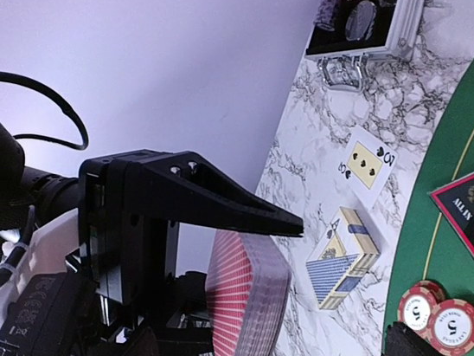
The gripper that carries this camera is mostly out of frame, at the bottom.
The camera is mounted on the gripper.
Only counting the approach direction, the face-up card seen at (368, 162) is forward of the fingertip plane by 22.0 centimeters.
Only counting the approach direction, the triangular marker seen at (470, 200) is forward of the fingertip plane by 8.5 centimeters.
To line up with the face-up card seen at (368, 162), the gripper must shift right.
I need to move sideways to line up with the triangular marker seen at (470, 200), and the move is 13.1 centimeters to the right.
